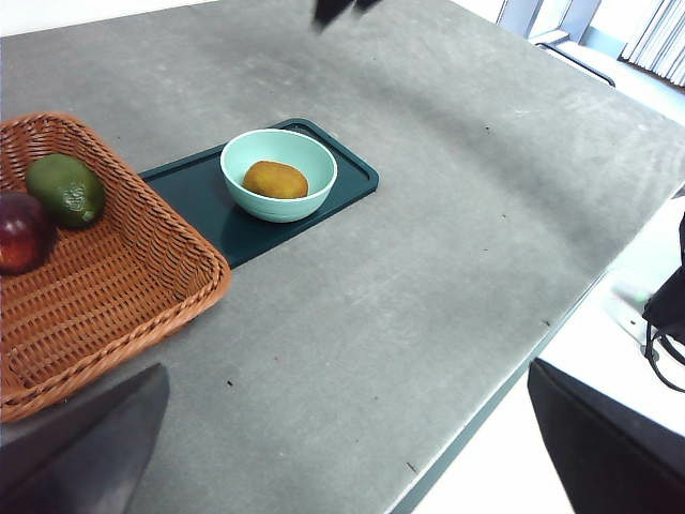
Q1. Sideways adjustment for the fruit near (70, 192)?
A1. 24.6 centimeters to the left or so.

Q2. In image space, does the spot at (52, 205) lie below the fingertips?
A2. No.

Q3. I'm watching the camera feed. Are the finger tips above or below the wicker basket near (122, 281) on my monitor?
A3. In the picture, the finger tips are below the wicker basket near (122, 281).

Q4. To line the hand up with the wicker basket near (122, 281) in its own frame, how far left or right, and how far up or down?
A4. The gripper should go 20.4 centimeters to the left and 10.1 centimeters down.

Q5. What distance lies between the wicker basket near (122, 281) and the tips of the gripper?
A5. The fingertips are 37.3 centimeters from the wicker basket.

